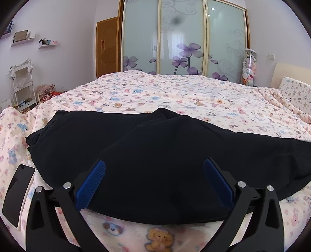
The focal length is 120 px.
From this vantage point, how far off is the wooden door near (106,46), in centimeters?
about 232.1 cm
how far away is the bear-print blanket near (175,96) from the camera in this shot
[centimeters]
about 51.4 cm
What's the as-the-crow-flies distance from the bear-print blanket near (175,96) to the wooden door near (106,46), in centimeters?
about 292.1 cm
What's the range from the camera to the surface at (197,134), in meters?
about 0.201 m
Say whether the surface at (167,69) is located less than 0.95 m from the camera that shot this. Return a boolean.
false
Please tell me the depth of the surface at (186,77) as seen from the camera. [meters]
about 1.086 m
